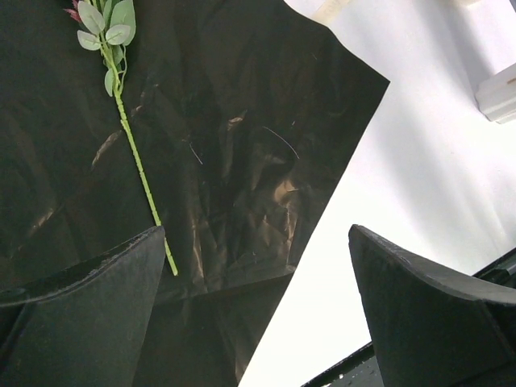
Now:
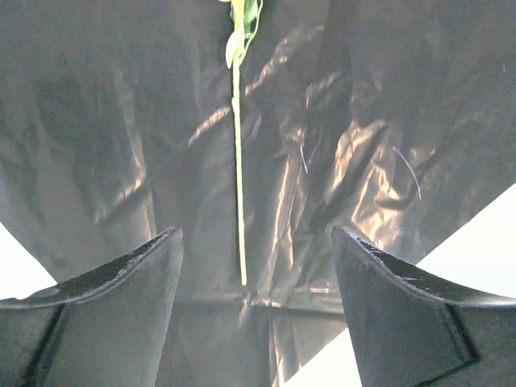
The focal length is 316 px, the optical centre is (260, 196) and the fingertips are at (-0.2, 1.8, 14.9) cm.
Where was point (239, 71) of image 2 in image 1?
[121, 99]
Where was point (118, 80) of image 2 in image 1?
[14, 128]
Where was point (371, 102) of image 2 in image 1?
[233, 100]
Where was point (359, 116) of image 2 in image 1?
[228, 112]
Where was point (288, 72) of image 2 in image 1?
[162, 93]
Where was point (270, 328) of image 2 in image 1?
[216, 314]
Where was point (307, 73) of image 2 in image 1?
[177, 91]
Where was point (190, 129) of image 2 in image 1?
[91, 154]
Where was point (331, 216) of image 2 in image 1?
[234, 193]
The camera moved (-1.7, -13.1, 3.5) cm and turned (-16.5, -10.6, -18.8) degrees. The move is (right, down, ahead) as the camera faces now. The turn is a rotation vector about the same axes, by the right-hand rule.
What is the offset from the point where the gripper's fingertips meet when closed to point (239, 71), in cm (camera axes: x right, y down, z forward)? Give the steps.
Same point in image 1: (121, 99)
Lens distortion: small
With the camera's turn undone = (121, 99) rotated by (16.5, 10.6, 18.8) degrees = (227, -40)
Shift in y = -40 − 71 = -111 px
Pixels from centre = -40 − 196 = -236 px
Depth = (focal length × move down − pixels from centre × move ahead) / shift = (316 × (-13.1) − (-236) × 3.5) / (-111) = (-4139.6 − (-826)) / (-111) = -3313.6 / (-111) = 29.9 cm
Right of the camera ≈ -2.1 cm
Down from the camera ≈ -11.9 cm
From the fingertips = (right, down, depth) − fingertips = (-2.1, -11.9, 29.9) − (-0.2, 1.8, 14.9) = (-1.9, -13.7, 15.0) cm
Would closing now pinch that exact spot? no
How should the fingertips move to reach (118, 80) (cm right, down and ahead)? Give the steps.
Same point in image 1: (14, 128)
Lens distortion: small
With the camera's turn undone = (14, 128) rotated by (16.5, 10.6, 18.8) degrees = (119, -33)
Shift in y = -33 − 80 = -113 px
Pixels from centre = -33 − 196 = -229 px
Depth = (focal length × move down − pixels from centre × move ahead) / shift = (316 × (-13.1) − (-229) × 3.5) / (-113) = (-4139.6 − (-801.5)) / (-113) = -3338.1 / (-113) = 29.5 cm
Right of the camera ≈ -13.4 cm
Down from the camera ≈ -11.0 cm
From the fingertips = (right, down, depth) − fingertips = (-13.4, -11.0, 29.5) − (-0.2, 1.8, 14.9) = (-13.2, -12.8, 14.6) cm
Would closing now pinch that exact spot? no
